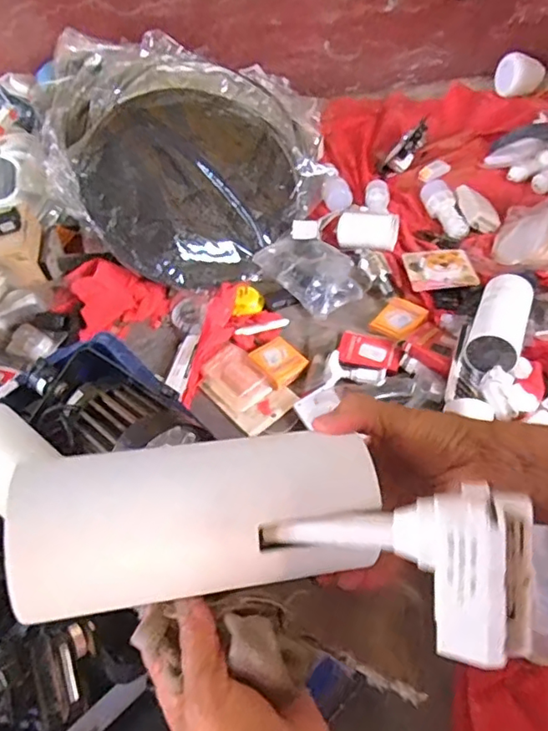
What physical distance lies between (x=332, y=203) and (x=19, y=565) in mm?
1079

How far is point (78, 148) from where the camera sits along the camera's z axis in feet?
3.73

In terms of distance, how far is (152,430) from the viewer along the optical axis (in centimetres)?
54.4

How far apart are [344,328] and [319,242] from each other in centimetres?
21.6

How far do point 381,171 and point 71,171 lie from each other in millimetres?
674

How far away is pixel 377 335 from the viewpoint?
1000 mm

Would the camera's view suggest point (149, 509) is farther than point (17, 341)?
No

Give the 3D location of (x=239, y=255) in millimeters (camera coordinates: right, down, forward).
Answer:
(-68, -215, 1110)

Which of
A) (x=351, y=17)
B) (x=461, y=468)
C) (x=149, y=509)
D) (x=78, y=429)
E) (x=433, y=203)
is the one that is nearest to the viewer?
(x=149, y=509)

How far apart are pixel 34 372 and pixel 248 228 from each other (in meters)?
0.60

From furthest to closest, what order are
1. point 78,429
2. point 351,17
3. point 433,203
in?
point 351,17, point 433,203, point 78,429

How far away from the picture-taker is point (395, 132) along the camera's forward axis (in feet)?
4.38

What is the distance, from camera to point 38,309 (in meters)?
1.07

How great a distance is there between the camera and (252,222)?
3.733 ft

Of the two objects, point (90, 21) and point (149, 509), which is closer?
point (149, 509)

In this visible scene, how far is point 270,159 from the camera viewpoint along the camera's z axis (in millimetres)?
1180

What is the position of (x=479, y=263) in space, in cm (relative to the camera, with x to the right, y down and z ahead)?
(39.7, -19.7, 109.1)

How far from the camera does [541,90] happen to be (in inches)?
56.46

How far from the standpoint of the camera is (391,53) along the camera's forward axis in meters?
1.40

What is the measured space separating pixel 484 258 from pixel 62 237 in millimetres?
880

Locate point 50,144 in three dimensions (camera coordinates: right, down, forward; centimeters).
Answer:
(-45.5, -45.0, 115.3)

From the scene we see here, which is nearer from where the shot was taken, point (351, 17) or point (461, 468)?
point (461, 468)

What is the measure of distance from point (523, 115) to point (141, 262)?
103.8 cm
